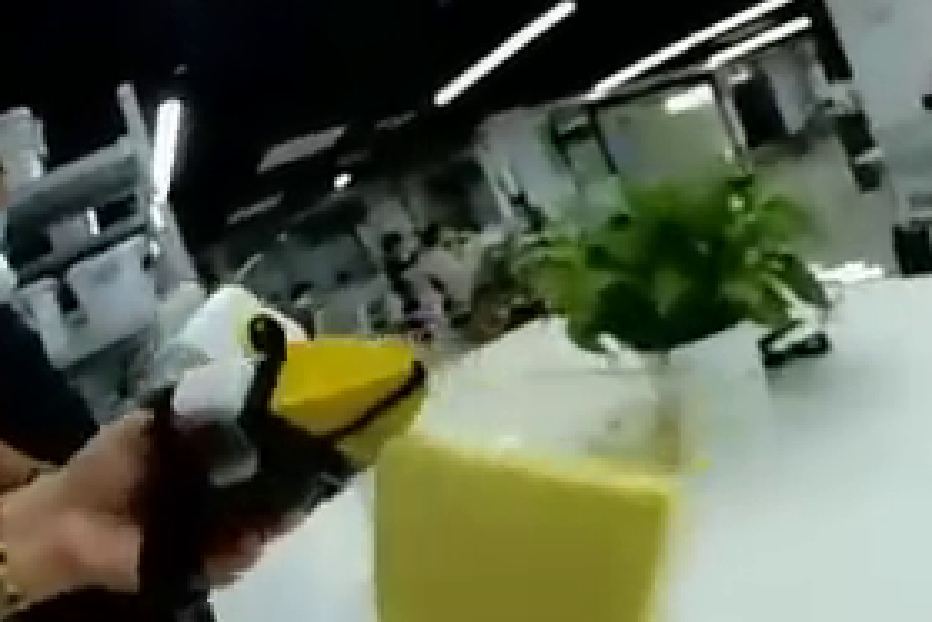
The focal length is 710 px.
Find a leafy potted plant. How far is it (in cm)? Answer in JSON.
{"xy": [696, 269], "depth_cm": 78.1}
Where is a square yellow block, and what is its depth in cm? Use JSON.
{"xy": [516, 570], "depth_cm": 18.0}
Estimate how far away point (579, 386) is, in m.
1.304
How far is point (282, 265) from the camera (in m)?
5.413
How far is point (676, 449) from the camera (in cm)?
80.6
